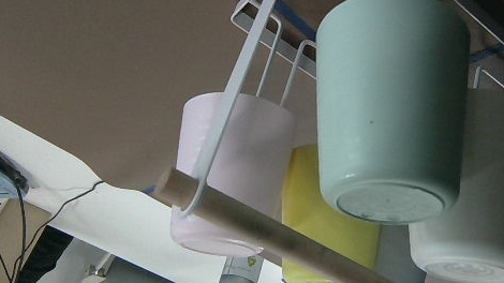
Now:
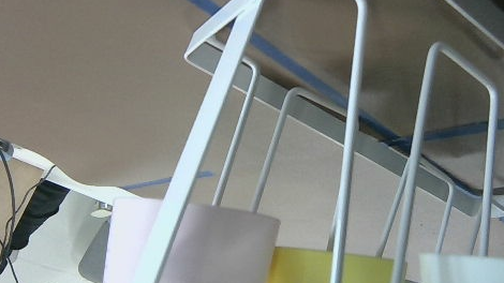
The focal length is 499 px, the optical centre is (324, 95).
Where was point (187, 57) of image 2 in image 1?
[233, 18]
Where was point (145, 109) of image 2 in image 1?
[186, 86]
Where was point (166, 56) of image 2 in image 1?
[213, 28]
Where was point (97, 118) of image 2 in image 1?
[142, 102]
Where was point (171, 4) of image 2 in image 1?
out of view
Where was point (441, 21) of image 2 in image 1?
out of view
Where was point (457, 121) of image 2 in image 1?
hidden
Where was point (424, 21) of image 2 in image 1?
out of view
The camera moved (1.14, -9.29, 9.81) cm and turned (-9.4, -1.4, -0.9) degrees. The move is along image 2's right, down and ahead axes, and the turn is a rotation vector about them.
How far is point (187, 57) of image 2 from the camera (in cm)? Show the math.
In image 1: (233, 18)
Lens distortion: small
With the camera's turn undone = (233, 18) rotated by (9.4, 1.4, 0.9) degrees = (244, -70)
Disparity in y = -70 - 57 = -127 px
Pixels from centre = -70 - 95 = -165 px
Depth = (focal length * move down - pixels from centre * move ahead) / disparity = (499 * (-9.29) - (-165) * 9.81) / (-127) = (-4635.71 - (-1618.65)) / (-127) = -3017.06 / (-127) = 23.8 cm
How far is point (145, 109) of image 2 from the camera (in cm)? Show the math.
In image 1: (186, 86)
Lens distortion: small
With the camera's turn undone = (186, 86) rotated by (9.4, 1.4, 0.9) degrees = (198, 1)
Disparity in y = 1 - 109 = -108 px
Pixels from centre = 1 - 95 = -94 px
Depth = (focal length * move down - pixels from centre * move ahead) / disparity = (499 * (-9.29) - (-94) * 9.81) / (-108) = (-4635.71 - (-922.14)) / (-108) = -3713.57 / (-108) = 34.4 cm
